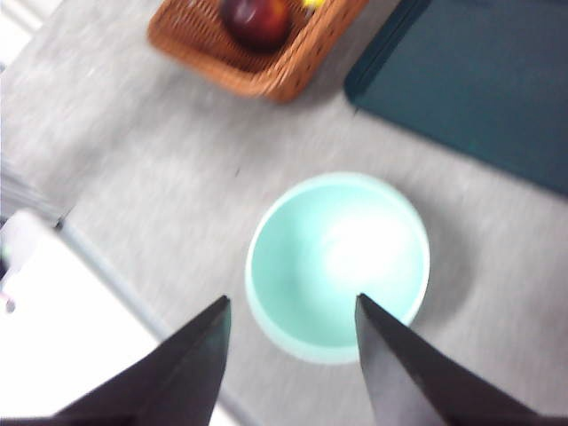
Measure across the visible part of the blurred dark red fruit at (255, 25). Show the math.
True span ≈ 6.0 cm
Edge pixels: (224, 25), (289, 25)
Span in the image = 289 - 224 = 65 px
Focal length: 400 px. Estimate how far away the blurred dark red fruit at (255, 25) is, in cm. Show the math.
Depth = focal length · true span / span in the image = 400 · 6.0 / 65 = 36.9 cm
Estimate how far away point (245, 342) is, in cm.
31.4
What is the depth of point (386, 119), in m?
0.332
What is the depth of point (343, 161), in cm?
33.9
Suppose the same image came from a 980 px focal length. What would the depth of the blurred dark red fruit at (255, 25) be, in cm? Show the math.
Depth = focal length · true span / span in the image = 980 · 6.0 / 65 = 90.5 cm
